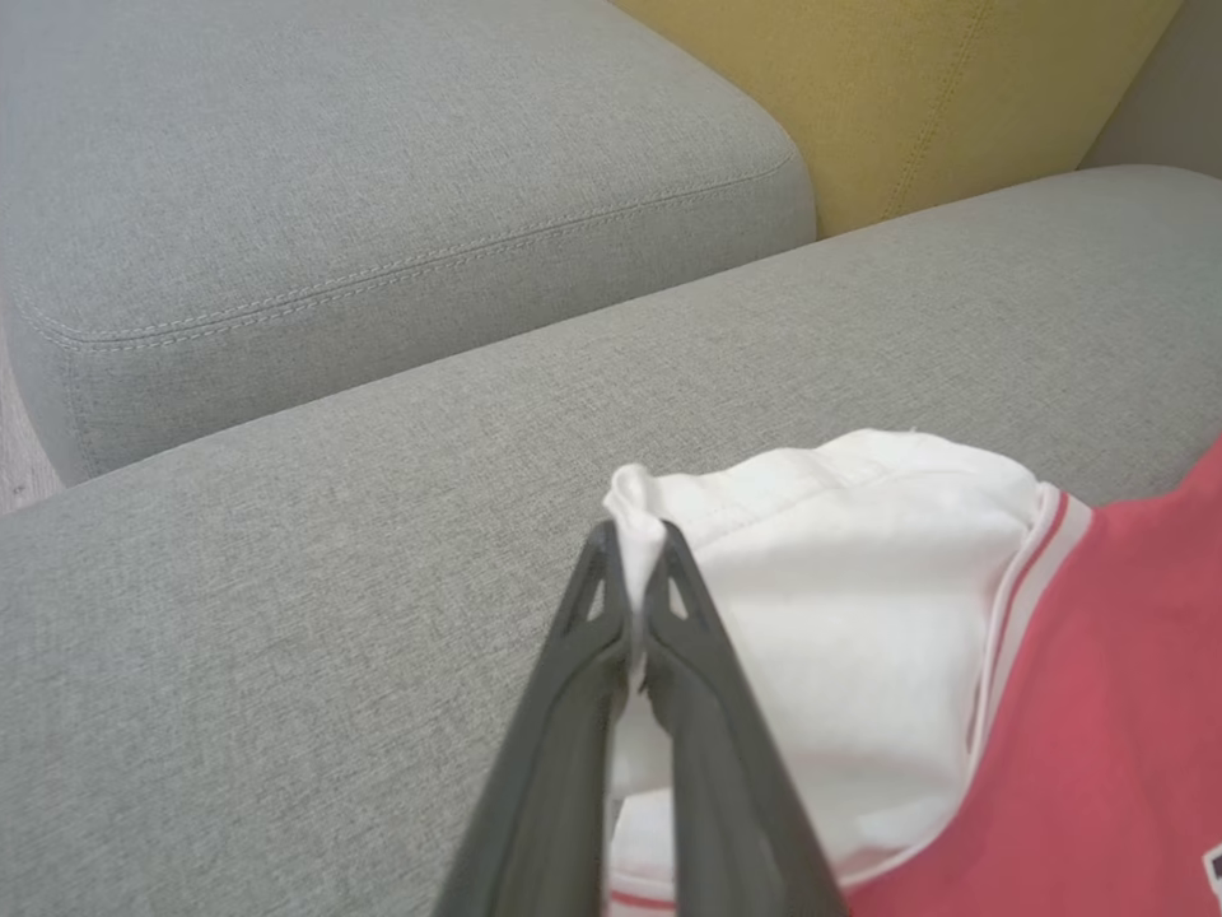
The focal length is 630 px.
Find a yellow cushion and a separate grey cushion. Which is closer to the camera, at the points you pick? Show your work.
Yellow cushion: at (899, 89), depth ~ 46.9 cm
Separate grey cushion: at (391, 190), depth ~ 36.1 cm
Comparison: 36.1 < 46.9
Closer: separate grey cushion
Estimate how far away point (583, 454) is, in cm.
22.3
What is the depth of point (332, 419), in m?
0.246
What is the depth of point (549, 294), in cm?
39.6
